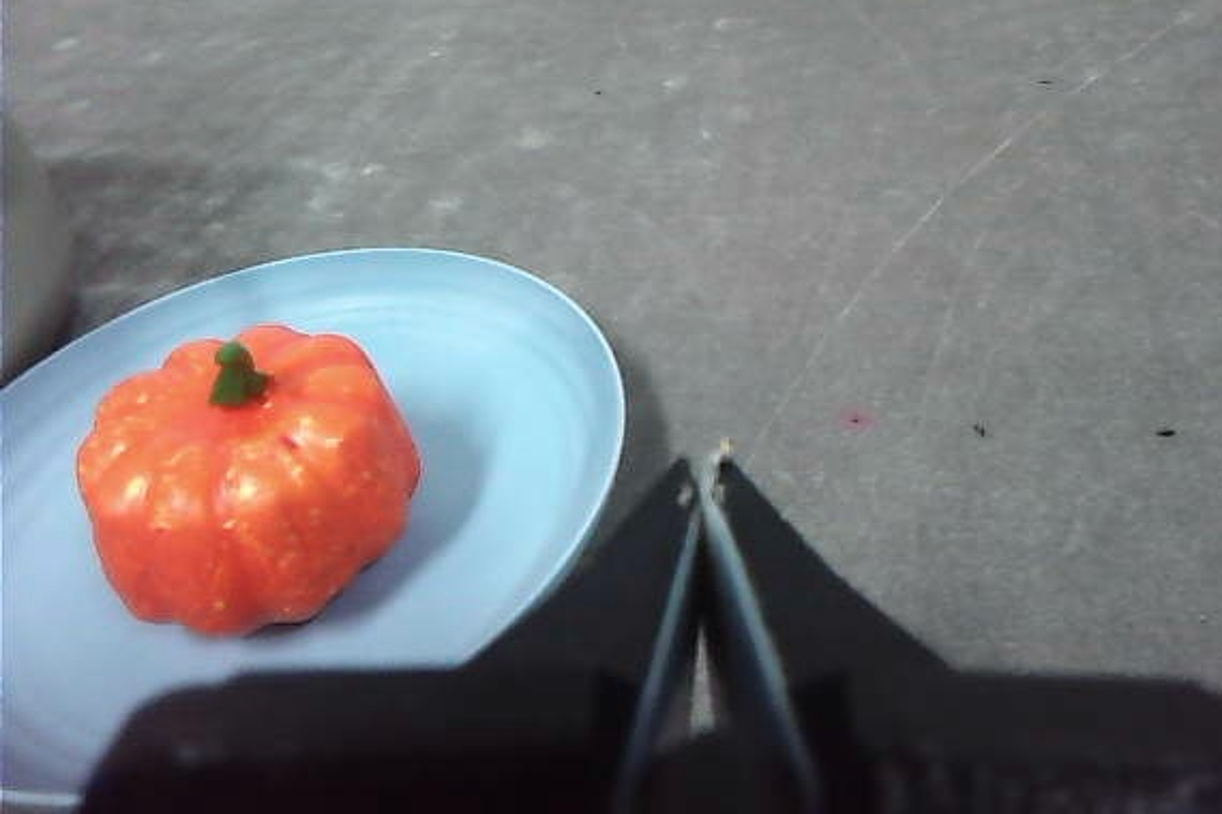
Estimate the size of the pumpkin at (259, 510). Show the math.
True span ≈ 7.9 cm
Edges: (210, 338), (292, 622)
Apparent span = √((292 − 210)² + (622 − 338)²) = 296 px
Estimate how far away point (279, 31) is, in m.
0.606
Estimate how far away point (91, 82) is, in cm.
56.1
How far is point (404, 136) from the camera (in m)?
0.480
